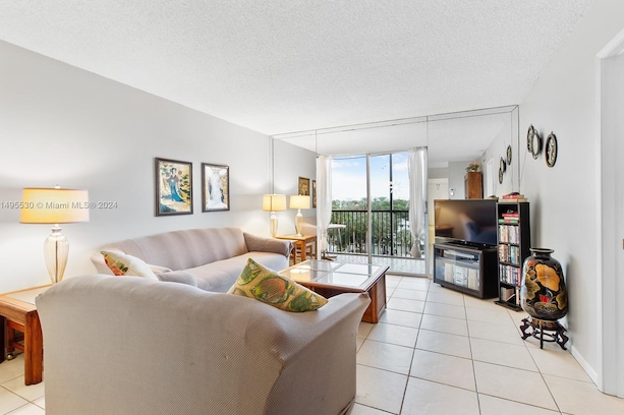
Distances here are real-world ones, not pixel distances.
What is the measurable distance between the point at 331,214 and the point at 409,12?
3917mm

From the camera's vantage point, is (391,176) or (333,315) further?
(391,176)

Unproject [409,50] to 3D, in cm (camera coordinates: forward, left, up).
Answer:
(240, -80, 129)

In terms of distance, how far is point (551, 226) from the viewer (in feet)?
8.82

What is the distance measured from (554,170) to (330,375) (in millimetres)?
2563

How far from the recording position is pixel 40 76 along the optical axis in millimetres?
2444

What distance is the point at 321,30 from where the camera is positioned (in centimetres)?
210

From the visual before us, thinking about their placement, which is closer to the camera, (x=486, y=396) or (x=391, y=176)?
(x=486, y=396)

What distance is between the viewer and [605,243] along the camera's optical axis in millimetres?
1770

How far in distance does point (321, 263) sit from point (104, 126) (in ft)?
8.95

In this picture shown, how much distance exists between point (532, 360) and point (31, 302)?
3.65 metres

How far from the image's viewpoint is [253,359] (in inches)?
39.8

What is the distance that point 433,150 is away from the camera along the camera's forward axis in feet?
20.6

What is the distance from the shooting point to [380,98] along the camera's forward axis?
3.48 meters

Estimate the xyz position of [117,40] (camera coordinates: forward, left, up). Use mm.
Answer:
(2238, 1479, 1275)

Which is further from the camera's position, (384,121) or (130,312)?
(384,121)

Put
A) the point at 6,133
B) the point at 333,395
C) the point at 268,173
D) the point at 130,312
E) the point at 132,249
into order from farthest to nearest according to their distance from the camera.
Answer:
the point at 268,173 → the point at 132,249 → the point at 6,133 → the point at 333,395 → the point at 130,312

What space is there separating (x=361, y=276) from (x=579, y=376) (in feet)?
5.64

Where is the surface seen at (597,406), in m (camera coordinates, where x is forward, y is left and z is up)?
(1.70, -1.64, -1.15)

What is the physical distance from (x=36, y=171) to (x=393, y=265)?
4.68 m

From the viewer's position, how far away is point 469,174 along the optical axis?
624cm

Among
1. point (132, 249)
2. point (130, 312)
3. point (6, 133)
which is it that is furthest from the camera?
point (132, 249)

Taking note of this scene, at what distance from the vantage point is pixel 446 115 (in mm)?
4178
